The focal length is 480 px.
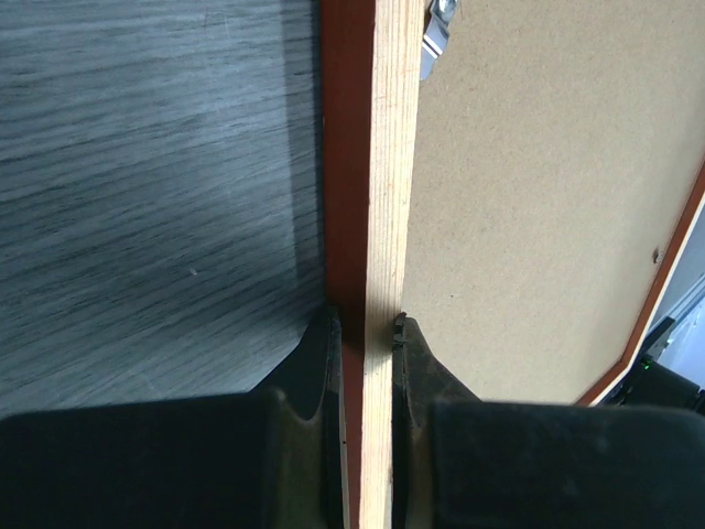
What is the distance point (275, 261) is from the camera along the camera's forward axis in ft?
0.429

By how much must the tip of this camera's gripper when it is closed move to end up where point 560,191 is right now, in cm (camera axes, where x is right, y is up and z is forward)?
(8.7, 5.2, 6.0)

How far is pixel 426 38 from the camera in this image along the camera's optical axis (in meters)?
0.119

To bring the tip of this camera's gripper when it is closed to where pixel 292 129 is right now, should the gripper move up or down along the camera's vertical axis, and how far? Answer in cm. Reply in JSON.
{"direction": "up", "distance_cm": 5.1}

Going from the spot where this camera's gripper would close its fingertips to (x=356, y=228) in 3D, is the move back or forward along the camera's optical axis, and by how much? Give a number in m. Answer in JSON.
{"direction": "back", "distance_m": 0.024}

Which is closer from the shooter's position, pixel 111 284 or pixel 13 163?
pixel 13 163

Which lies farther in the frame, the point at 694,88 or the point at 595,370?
the point at 595,370

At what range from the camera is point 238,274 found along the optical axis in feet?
0.408

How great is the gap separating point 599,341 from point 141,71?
0.369m

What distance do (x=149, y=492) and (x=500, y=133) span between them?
159 millimetres

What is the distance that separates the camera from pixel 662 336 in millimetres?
529

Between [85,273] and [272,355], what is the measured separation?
60mm

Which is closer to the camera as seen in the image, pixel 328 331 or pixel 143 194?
pixel 143 194

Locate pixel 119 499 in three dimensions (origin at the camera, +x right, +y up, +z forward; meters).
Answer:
(-0.015, -0.015, 0.031)

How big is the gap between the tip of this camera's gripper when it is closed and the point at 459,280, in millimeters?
52

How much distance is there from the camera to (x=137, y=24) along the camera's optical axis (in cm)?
8.7

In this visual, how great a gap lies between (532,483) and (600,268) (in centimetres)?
29.8

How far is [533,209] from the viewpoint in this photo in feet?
0.659

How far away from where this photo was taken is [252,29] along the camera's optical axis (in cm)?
10.0

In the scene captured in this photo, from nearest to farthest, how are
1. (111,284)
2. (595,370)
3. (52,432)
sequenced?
(52,432)
(111,284)
(595,370)

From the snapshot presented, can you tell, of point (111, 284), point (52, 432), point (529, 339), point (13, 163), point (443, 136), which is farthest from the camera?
point (529, 339)

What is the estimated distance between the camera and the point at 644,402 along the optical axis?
1.528ft

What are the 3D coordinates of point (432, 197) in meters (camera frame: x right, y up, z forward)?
(0.026, 0.022, 0.153)

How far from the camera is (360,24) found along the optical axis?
102 mm

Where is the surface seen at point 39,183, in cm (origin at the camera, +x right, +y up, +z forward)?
(-5.6, 1.5, 8.8)

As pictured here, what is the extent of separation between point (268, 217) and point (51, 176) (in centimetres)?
4.7

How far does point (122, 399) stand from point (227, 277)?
0.127 feet
